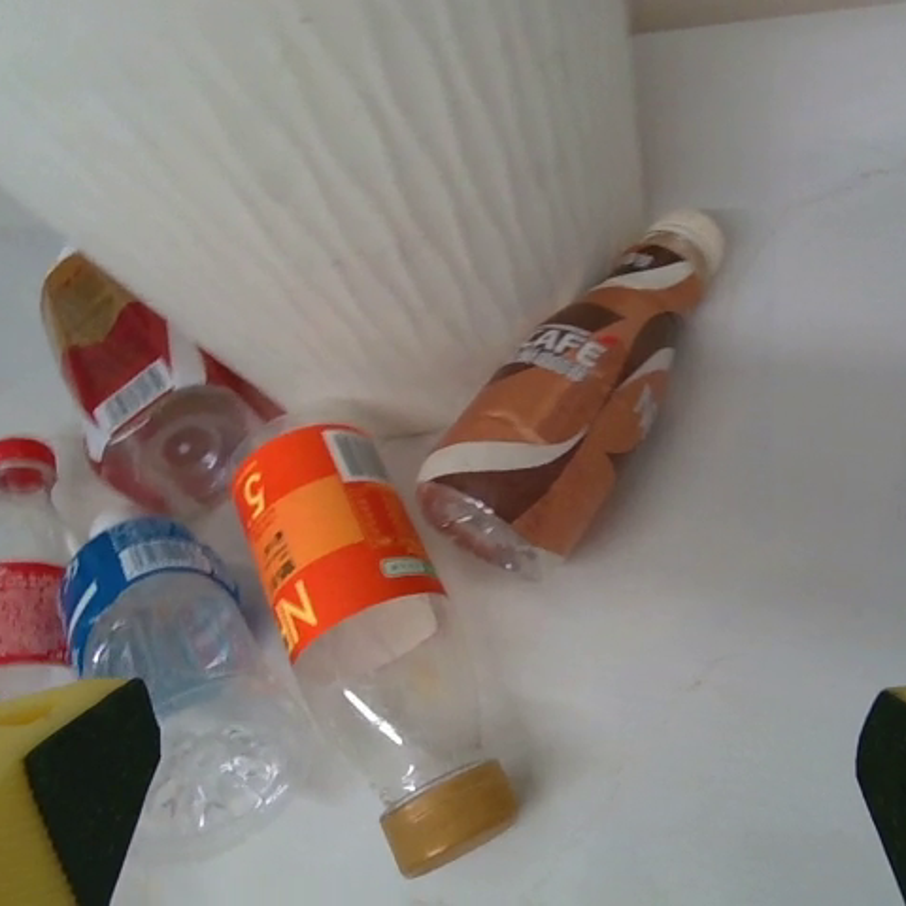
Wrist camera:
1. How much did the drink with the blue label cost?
I can't tell from the photo.
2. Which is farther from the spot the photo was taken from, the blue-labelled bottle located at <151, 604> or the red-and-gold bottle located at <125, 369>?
The red-and-gold bottle.
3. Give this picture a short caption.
Plastic bottles beside a white ribbed object
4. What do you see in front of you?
I see five plastic drink bottles with colourful labels lying on a white surface around a large white ribbed object, with my yellow and black gripper fingers at the edges.
